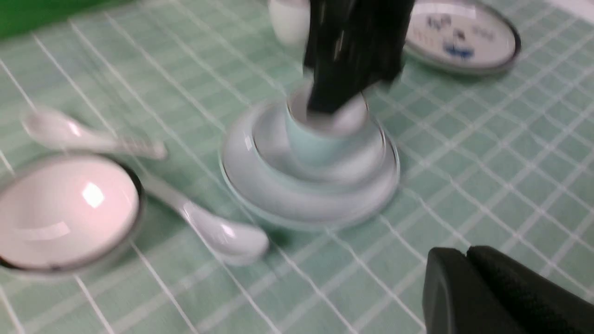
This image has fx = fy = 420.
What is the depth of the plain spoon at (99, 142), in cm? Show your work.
Physical size: about 12.1 cm
Edge pixels: (21, 119), (146, 157)
Size in the image = sqrt((146 - 21)^2 + (157 - 119)^2) = 131 px
Depth = focal length * physical size / size in the image = 420 * 12.1 / 131 = 38.8 cm
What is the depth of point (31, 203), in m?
0.335
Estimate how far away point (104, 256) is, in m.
0.296
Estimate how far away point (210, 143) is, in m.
0.439
